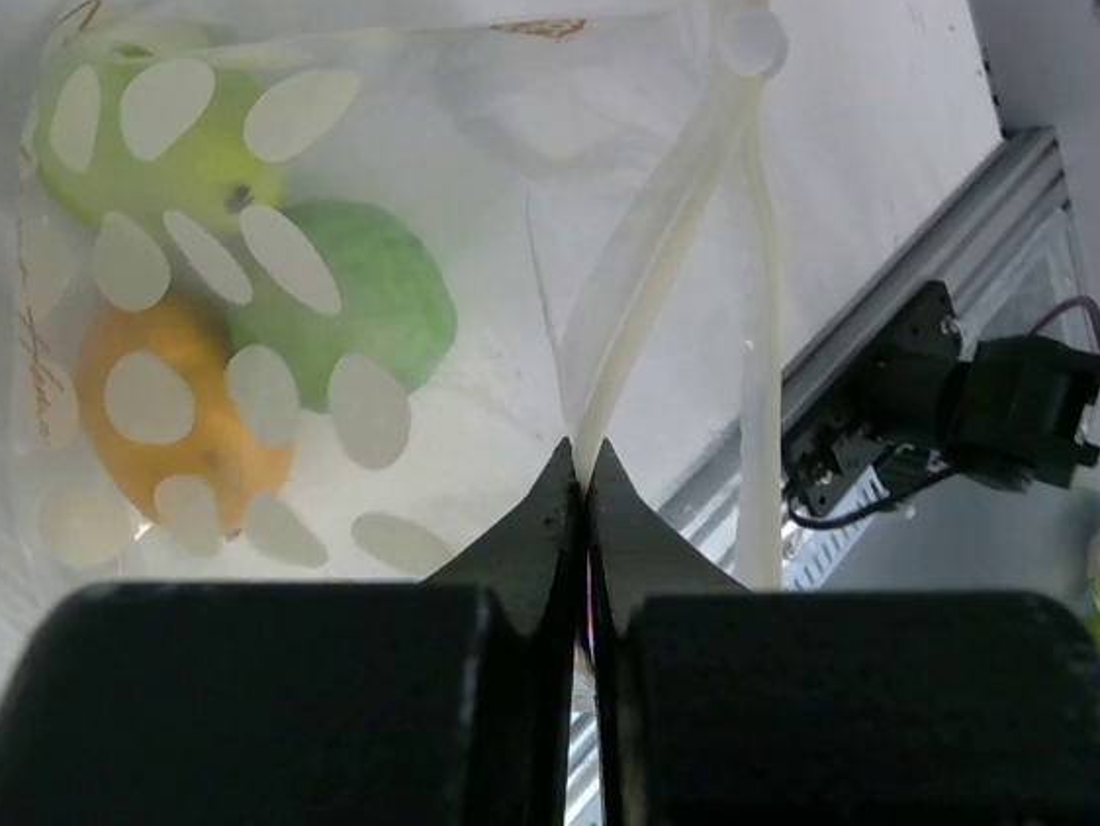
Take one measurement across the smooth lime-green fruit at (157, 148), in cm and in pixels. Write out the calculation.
Physical span ≈ 6.2 cm
Opposite edges: (146, 228), (172, 56)
Apparent span = √((172 − 146)² + (228 − 56)²) = 174 px
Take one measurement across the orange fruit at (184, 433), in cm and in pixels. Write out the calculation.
Physical span ≈ 9.7 cm
Opposite edges: (118, 309), (236, 530)
Apparent span = √((236 − 118)² + (530 − 309)²) = 251 px
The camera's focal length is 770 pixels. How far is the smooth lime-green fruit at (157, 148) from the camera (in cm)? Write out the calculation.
Depth = focal length × physical span ÷ apparent span = 770 × 6.2 ÷ 174 = 27.4 cm
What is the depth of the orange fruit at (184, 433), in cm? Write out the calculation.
Depth = focal length × physical span ÷ apparent span = 770 × 9.7 ÷ 251 = 29.8 cm
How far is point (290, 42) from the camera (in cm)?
30.5
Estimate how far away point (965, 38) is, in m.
0.574
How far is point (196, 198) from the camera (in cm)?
28.4
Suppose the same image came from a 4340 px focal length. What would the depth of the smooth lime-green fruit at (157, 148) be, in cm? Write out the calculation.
Depth = focal length × physical span ÷ apparent span = 4340 × 6.2 ÷ 174 = 154.6 cm
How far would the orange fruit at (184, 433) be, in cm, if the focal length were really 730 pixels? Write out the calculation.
Depth = focal length × physical span ÷ apparent span = 730 × 9.7 ÷ 251 = 28.2 cm
